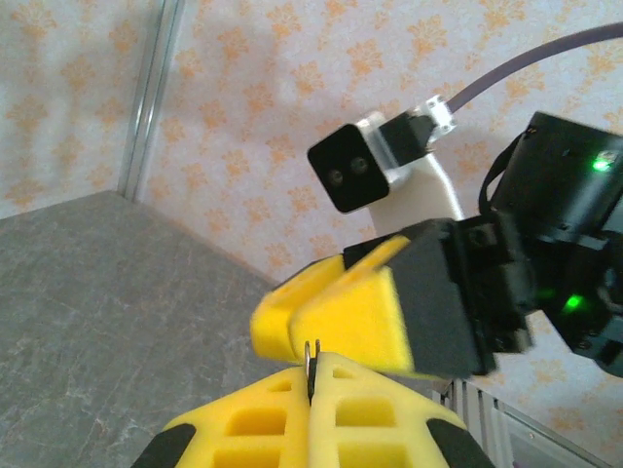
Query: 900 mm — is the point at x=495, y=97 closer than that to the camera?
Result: Yes.
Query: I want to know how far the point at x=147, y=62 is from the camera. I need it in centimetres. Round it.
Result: Estimated at 66 cm.
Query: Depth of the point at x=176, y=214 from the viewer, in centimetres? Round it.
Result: Somewhere near 78 cm.
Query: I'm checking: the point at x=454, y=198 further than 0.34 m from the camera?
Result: No.
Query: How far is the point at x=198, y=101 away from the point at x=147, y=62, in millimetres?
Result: That's roughly 106 mm.
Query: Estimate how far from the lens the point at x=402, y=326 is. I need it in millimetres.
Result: Around 125 mm.
